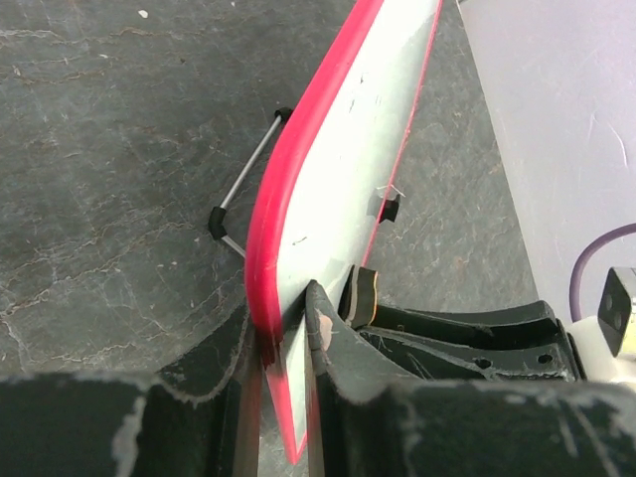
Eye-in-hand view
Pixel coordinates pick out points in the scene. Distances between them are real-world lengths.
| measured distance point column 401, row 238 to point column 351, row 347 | 430 millimetres |
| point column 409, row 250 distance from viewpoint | 520 millimetres |
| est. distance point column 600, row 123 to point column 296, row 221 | 779 millimetres |
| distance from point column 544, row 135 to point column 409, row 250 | 423 millimetres |
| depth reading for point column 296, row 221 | 109 millimetres |
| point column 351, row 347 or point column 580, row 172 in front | point column 351, row 347 |
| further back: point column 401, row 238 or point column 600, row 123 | point column 600, row 123 |
